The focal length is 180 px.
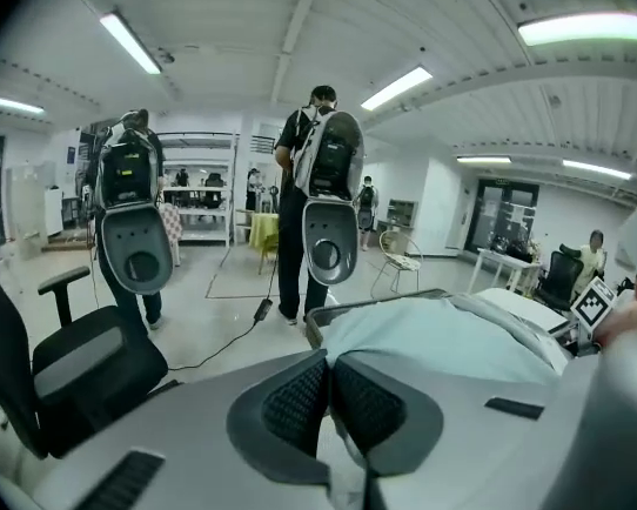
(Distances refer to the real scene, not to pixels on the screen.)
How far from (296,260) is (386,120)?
3368 millimetres

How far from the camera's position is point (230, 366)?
2.997 ft

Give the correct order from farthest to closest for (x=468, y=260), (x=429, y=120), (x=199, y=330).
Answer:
(x=468, y=260), (x=429, y=120), (x=199, y=330)

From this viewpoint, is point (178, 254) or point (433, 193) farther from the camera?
point (433, 193)

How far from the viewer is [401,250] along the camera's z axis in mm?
3978

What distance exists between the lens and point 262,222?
6.182 ft

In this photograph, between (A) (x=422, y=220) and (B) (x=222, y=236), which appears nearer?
(B) (x=222, y=236)

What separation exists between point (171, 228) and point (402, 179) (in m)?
4.745

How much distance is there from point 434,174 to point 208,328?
4.832 meters

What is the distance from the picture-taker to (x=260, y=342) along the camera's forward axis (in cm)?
113.2

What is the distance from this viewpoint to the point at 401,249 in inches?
156.50

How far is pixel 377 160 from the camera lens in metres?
4.880

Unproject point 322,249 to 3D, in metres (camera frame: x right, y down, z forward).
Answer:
(0.022, -0.029, 0.963)

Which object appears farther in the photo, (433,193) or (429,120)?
(433,193)

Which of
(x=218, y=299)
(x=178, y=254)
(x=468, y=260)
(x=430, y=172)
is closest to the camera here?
(x=218, y=299)

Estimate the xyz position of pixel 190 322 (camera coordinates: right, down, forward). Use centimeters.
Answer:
(-100.9, 51.9, 118.5)

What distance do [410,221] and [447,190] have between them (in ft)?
4.553

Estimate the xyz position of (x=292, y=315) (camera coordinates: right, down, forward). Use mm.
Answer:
(-214, 481, 1362)

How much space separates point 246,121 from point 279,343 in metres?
3.764

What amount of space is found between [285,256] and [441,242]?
4625 mm

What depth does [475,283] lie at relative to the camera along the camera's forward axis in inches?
105.15

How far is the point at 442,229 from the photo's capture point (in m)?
4.037

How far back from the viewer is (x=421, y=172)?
3.519 metres
